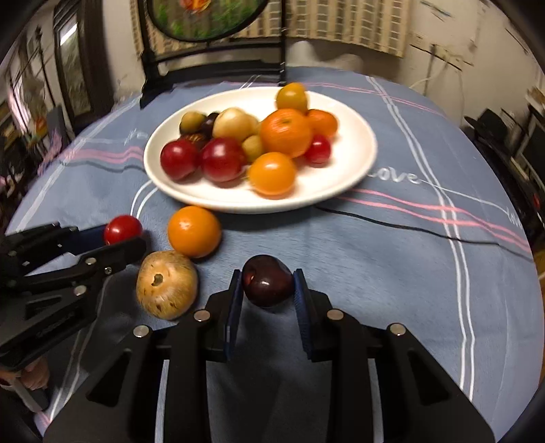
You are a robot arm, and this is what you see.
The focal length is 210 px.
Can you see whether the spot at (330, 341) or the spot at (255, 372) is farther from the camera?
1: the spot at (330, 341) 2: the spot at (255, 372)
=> 2
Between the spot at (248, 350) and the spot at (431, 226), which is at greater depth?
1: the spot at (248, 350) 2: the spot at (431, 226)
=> 2
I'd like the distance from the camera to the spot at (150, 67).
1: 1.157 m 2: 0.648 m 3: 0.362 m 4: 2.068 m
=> 3
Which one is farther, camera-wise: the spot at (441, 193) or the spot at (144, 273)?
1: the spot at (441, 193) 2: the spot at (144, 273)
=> 1
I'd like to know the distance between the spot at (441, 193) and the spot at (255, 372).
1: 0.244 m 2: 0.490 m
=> 1
